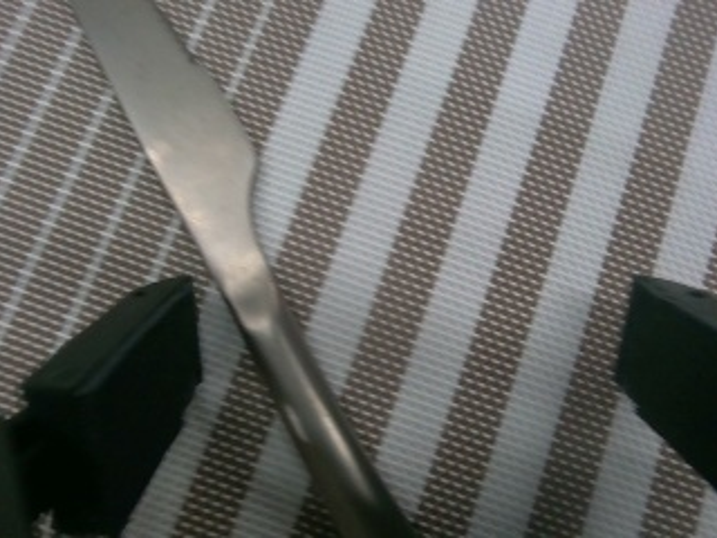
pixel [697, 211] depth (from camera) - 10.9 cm.
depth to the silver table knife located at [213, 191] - 10.6 cm.
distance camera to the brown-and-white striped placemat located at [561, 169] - 11.0 cm.
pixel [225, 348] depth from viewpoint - 10.2 cm.
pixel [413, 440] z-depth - 10.1 cm.
